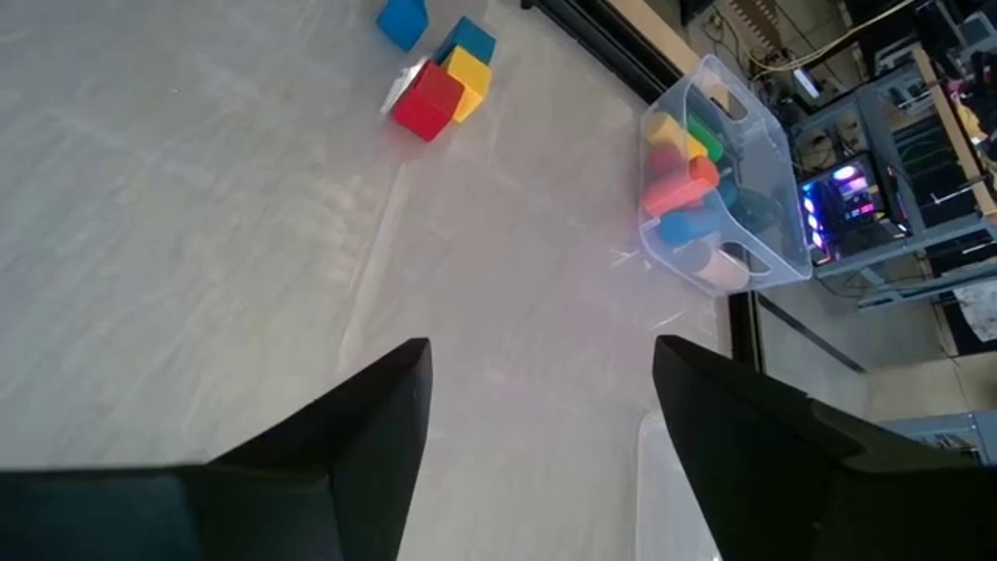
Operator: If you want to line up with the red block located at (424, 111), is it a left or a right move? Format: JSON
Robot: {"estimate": "left"}
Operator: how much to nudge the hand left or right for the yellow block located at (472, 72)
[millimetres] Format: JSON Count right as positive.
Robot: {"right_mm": -27}
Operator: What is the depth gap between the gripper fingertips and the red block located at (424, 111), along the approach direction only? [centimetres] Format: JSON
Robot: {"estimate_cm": 22.9}
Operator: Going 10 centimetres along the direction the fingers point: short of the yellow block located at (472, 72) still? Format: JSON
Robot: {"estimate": true}
